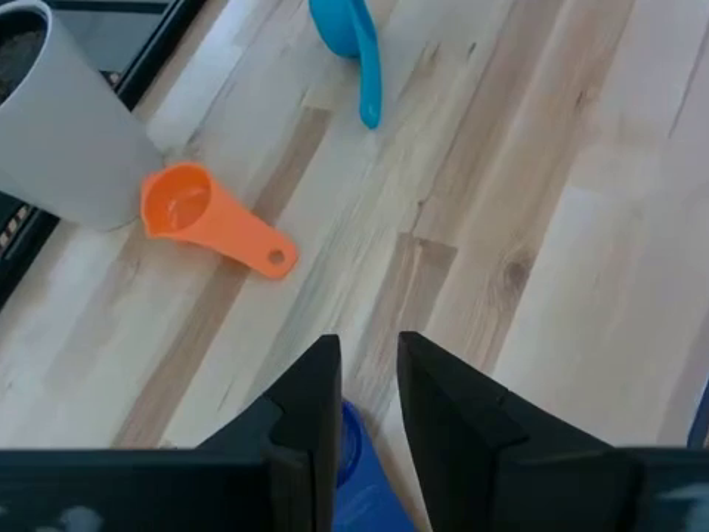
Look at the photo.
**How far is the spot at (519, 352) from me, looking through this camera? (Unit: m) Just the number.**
0.262

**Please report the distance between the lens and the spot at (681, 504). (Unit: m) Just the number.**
0.037

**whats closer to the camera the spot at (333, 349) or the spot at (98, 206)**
spot at (333, 349)

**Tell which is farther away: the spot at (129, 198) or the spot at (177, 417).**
spot at (129, 198)

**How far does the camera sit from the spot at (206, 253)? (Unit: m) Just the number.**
0.361

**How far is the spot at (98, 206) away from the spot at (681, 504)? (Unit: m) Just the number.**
0.415

